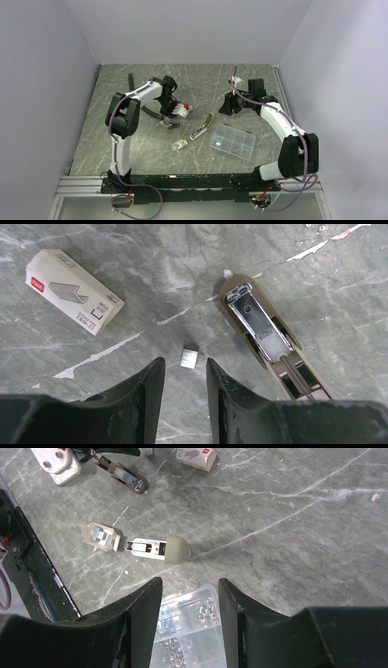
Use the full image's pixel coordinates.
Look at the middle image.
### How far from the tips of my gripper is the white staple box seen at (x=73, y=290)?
around 3.4 inches

